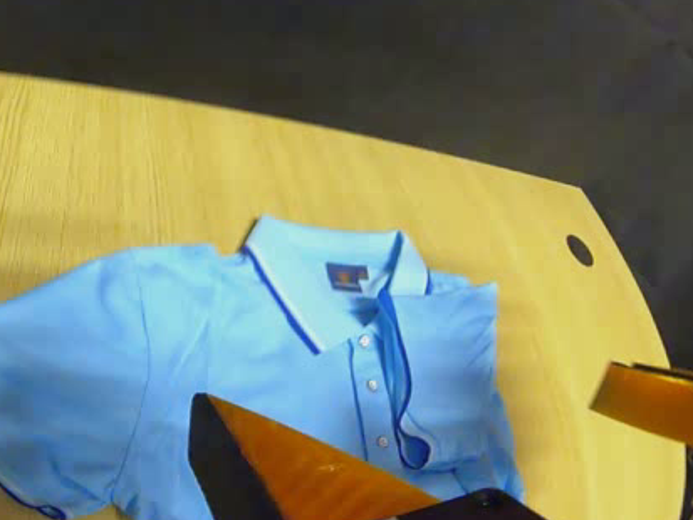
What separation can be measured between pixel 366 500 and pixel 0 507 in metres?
0.20

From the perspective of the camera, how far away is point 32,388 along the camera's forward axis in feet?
0.80

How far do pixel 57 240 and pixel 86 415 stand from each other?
13.4 cm

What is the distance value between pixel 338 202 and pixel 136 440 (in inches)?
11.35

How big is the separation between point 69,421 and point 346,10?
44.1cm

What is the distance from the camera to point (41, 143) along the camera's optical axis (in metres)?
0.35

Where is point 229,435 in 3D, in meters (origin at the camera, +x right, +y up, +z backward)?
(-0.026, -0.052, -0.132)

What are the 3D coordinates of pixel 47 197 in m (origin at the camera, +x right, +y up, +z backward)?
(-0.202, 0.048, -0.321)

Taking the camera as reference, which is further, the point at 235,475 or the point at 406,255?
the point at 406,255

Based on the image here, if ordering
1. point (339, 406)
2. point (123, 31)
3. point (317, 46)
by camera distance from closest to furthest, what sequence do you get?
point (339, 406), point (123, 31), point (317, 46)

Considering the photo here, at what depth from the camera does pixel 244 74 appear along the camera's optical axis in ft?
1.64

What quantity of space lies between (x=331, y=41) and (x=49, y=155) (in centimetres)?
29.9

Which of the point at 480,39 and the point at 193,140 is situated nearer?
the point at 193,140

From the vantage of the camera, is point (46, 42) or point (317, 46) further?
point (317, 46)

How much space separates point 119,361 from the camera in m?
0.28

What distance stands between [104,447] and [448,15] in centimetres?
49.5

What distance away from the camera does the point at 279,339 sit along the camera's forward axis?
0.34m

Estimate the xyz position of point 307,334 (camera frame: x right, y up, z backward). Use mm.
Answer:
(-23, -55, -357)

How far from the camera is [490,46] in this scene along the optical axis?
0.53 m

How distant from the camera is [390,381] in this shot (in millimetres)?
365

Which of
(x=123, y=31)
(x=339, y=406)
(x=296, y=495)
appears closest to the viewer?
(x=296, y=495)

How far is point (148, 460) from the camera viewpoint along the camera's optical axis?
10.08 inches

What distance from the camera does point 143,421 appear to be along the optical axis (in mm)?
269
